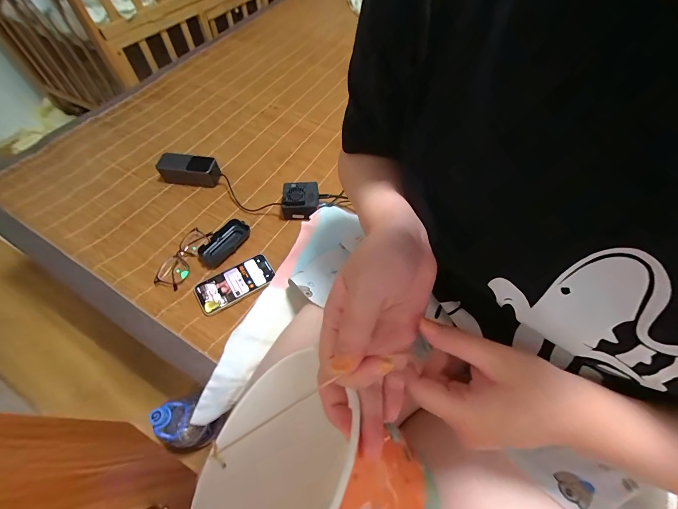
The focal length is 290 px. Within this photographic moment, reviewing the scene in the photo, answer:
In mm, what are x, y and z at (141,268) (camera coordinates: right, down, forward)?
(-390, 28, 579)

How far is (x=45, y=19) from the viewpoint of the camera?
0.808m

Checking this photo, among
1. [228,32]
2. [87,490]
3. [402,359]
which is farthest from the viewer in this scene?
[228,32]

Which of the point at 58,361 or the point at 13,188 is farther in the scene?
the point at 58,361

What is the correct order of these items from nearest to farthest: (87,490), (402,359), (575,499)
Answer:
1. (402,359)
2. (575,499)
3. (87,490)

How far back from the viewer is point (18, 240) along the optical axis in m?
0.622

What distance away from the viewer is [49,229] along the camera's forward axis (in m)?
0.619

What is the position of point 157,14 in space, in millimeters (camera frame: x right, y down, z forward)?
(-597, -789, 964)

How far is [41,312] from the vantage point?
90.0 cm

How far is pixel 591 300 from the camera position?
20.0 cm

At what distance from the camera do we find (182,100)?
0.880 meters

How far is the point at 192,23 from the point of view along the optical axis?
1.093 m

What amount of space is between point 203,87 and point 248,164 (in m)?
0.395

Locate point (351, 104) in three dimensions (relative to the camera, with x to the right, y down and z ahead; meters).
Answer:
(0.015, -0.173, 0.340)

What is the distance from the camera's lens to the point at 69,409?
0.816m

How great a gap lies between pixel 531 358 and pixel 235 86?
1.055 m

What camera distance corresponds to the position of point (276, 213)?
672 millimetres

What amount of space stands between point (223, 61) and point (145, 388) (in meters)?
1.093

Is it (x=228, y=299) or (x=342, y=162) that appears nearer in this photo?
(x=342, y=162)

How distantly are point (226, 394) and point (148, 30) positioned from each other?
3.817 feet

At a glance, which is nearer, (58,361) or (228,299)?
(228,299)

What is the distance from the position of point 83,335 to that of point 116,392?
0.653 feet

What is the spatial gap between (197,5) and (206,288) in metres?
1.106
